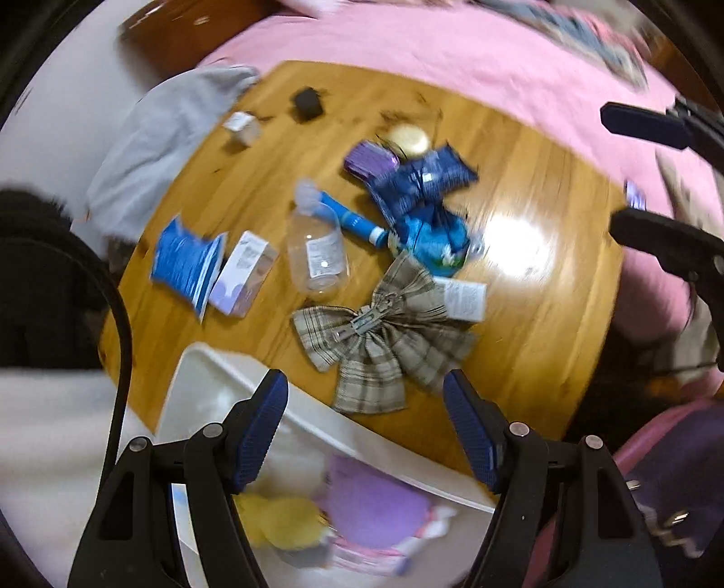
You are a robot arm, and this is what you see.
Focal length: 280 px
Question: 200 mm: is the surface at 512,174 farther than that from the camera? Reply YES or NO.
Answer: YES

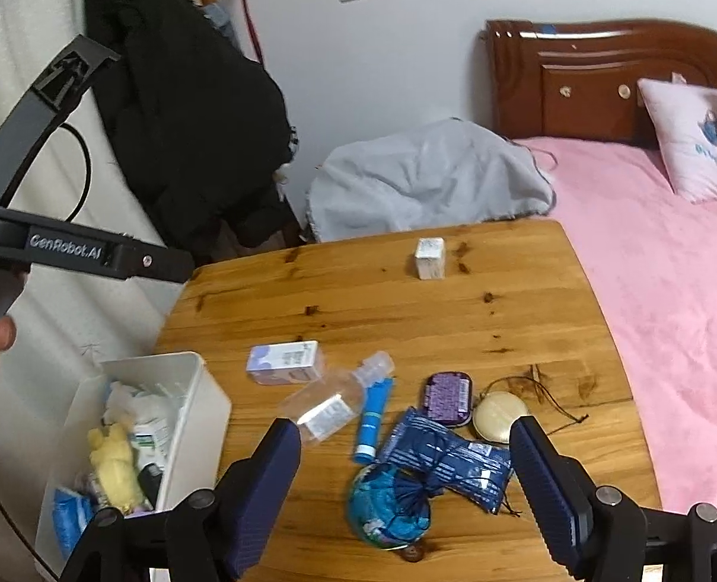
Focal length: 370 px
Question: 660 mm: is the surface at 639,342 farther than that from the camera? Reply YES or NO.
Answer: NO

